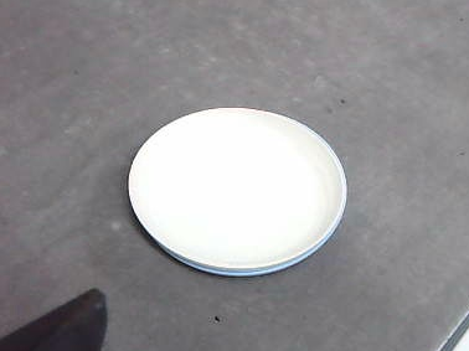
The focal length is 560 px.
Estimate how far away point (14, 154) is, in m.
0.573
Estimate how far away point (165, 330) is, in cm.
47.1
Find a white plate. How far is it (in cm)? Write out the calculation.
Pixel: (237, 190)
Edges: (129, 191), (345, 191)
Apparent span = 345 − 129 = 216 px
Real span ≈ 21.0 cm
Distance from the camera = focal length × real span ÷ apparent span = 560 × 21.0 ÷ 216 = 54.4 cm
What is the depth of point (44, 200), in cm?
54.2
